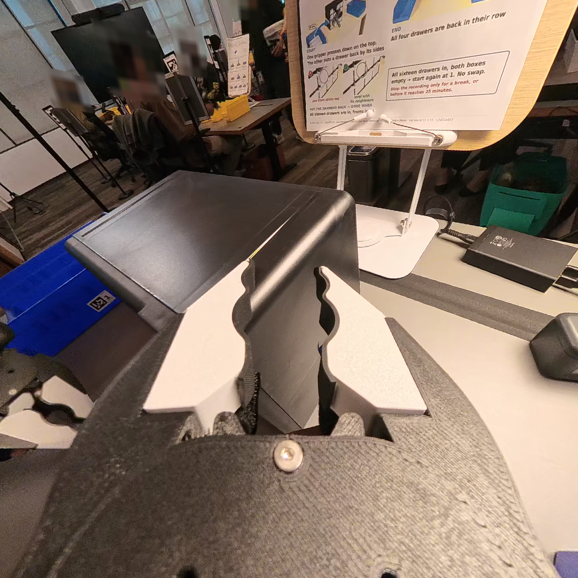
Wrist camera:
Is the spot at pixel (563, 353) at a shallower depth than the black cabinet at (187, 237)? no
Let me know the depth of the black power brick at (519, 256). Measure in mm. 326 mm
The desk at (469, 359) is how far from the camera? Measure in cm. 28.5 cm
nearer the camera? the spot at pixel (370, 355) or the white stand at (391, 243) the spot at pixel (370, 355)
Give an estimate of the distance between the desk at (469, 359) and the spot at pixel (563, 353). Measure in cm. 7.6 cm
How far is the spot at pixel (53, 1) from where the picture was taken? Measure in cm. 459.0 cm
